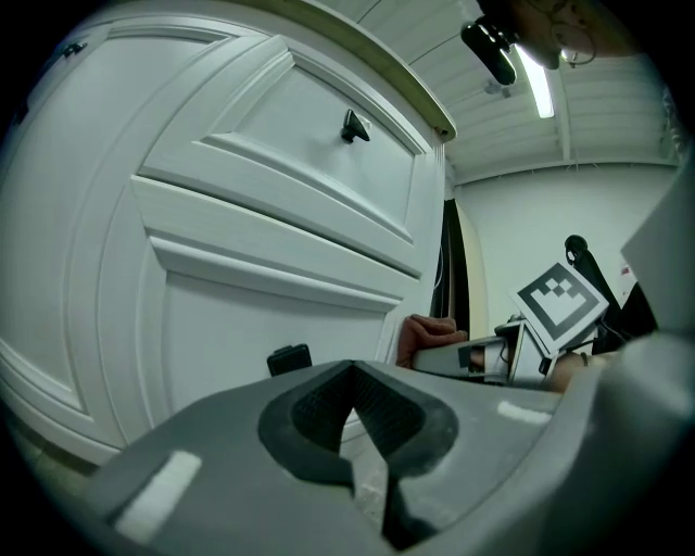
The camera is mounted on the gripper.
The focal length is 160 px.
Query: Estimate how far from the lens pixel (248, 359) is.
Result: 0.10 metres
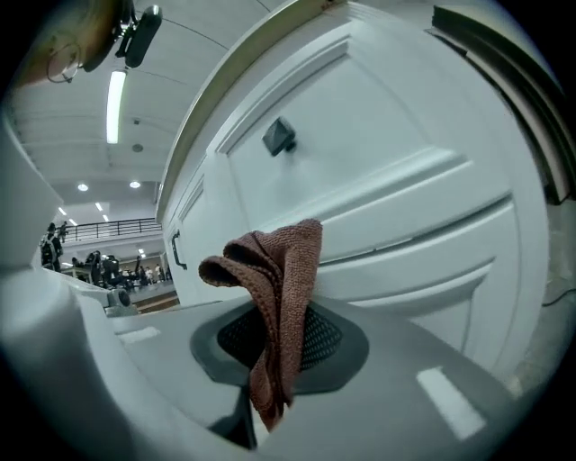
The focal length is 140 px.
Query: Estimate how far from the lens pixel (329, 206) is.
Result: 0.10 metres
